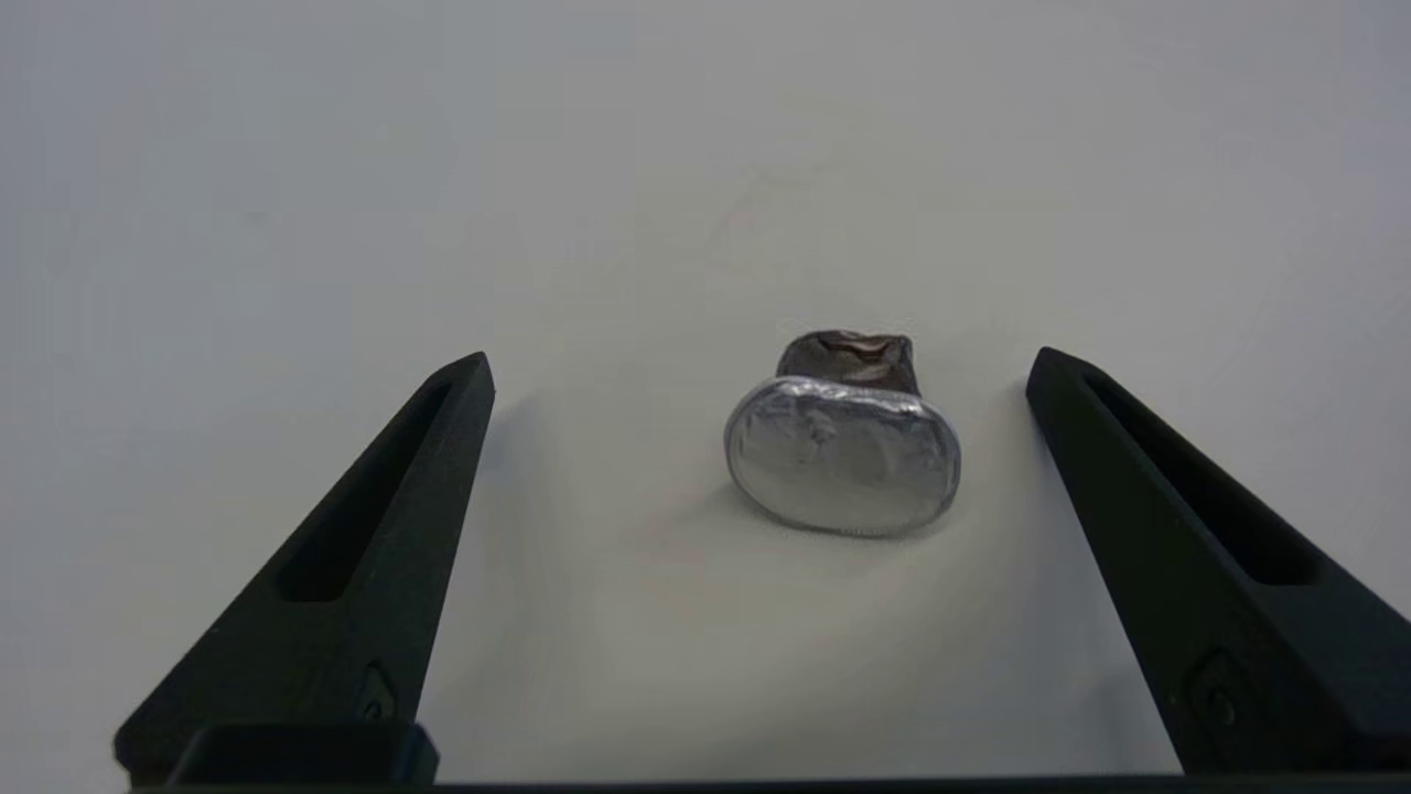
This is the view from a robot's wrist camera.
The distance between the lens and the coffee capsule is 11 centimetres.
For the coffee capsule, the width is 3 centimetres.
